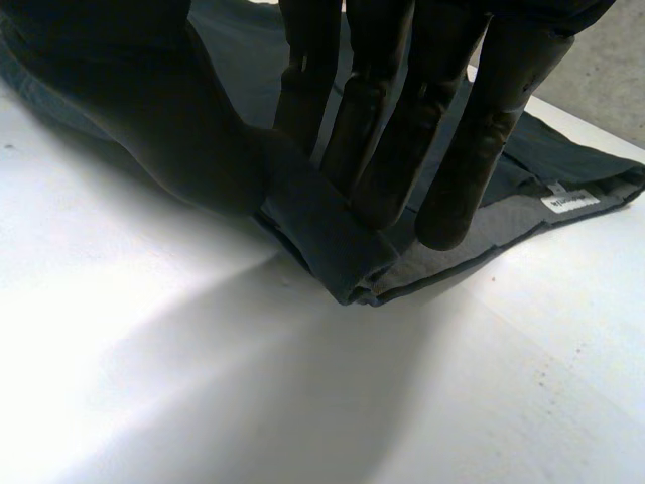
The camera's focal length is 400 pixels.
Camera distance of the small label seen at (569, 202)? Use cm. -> 28.9 centimeters
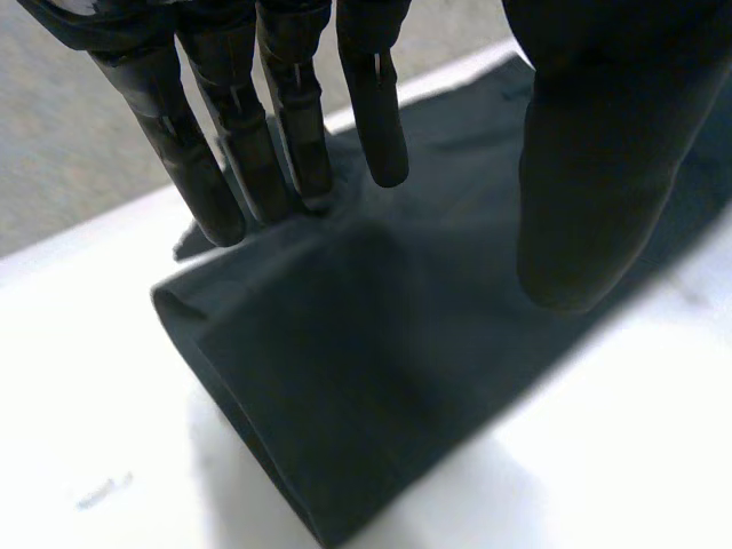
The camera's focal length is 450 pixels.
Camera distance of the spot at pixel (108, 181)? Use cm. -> 65.7 centimeters
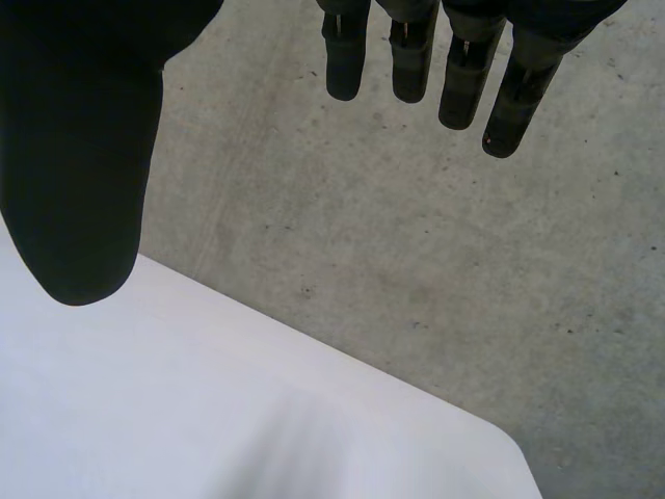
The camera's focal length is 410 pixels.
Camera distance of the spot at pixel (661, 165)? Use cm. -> 61.2 centimeters
